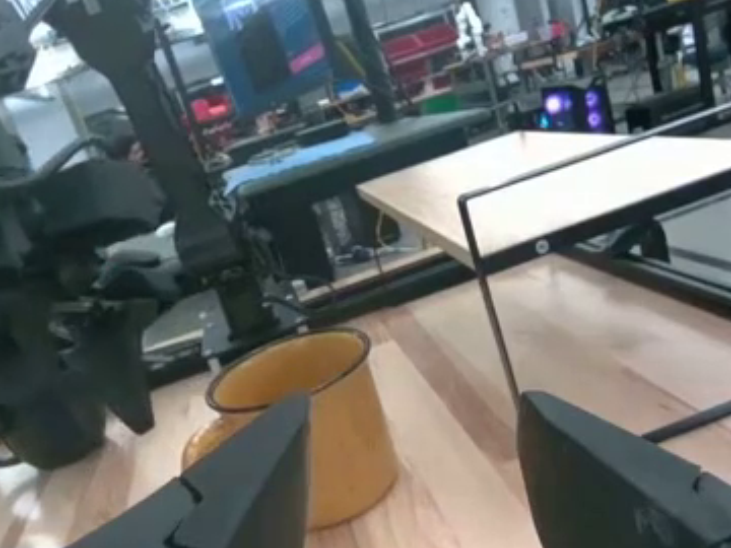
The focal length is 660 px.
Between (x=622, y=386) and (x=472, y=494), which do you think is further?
(x=622, y=386)

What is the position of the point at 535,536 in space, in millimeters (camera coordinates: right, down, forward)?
(92, 143, 352)

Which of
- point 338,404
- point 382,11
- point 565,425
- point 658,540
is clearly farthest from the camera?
point 382,11

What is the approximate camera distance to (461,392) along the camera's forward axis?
1.739 ft

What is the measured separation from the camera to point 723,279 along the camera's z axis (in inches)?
21.53

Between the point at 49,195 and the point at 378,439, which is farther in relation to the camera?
the point at 378,439

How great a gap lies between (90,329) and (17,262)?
0.245 ft

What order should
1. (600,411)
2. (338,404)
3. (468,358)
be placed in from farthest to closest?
(468,358) → (600,411) → (338,404)

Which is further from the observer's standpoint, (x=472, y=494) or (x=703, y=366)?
(x=703, y=366)

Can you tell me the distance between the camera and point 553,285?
0.689 metres

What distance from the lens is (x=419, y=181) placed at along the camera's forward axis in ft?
2.092

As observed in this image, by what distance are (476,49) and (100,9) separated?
3.721 m

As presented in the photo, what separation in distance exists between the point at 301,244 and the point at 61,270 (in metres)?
0.776

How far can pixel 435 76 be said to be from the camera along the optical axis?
13.162 ft

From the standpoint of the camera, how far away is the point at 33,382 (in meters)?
0.316

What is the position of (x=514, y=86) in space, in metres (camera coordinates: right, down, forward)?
(0.902, -1.133, 4.051)

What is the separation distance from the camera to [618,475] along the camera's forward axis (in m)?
0.073

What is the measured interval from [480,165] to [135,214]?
0.360 m

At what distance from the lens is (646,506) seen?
6.7 centimetres

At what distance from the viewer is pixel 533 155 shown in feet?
1.908

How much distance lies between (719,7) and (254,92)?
3.232m

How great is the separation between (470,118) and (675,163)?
0.878 m

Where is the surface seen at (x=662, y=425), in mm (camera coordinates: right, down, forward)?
(187, 95, 412)
